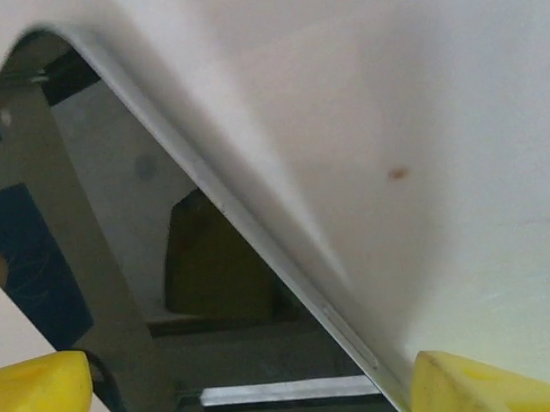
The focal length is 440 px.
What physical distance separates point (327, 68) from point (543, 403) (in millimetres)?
69

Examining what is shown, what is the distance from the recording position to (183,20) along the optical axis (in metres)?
0.091

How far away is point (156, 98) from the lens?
0.321 ft

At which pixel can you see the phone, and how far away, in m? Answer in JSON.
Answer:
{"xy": [113, 262], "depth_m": 0.106}

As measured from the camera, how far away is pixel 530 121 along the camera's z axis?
0.258 ft

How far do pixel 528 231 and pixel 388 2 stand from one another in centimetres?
4.8

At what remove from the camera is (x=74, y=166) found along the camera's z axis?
3.94 inches

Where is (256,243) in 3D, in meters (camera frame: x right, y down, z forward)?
(-0.004, 0.008, 0.096)

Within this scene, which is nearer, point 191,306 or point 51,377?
point 51,377

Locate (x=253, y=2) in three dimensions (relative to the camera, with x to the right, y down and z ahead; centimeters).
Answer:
(-0.4, -4.0, 8.7)

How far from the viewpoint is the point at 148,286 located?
106 millimetres

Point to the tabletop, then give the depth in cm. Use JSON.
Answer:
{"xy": [450, 115], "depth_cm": 8.2}

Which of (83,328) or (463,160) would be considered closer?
(463,160)

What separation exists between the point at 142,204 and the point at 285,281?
0.037 meters

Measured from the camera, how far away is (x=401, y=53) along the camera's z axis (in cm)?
8.2

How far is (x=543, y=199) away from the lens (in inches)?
3.20

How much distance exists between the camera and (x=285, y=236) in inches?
3.85

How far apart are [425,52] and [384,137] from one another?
0.016 m

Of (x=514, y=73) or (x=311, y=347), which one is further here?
(x=311, y=347)
